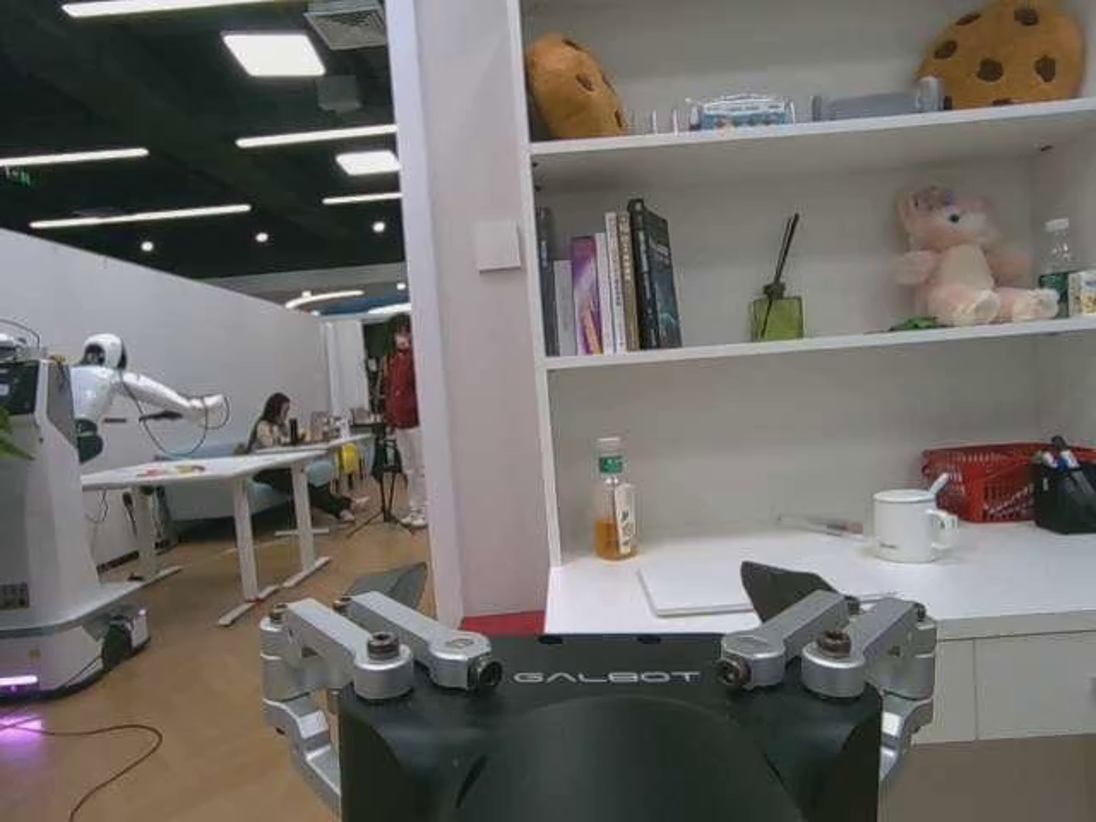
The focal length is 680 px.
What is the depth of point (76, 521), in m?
2.542
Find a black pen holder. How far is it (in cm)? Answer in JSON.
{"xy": [1064, 506], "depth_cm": 106.6}
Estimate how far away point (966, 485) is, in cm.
117.2
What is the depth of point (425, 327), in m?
1.329
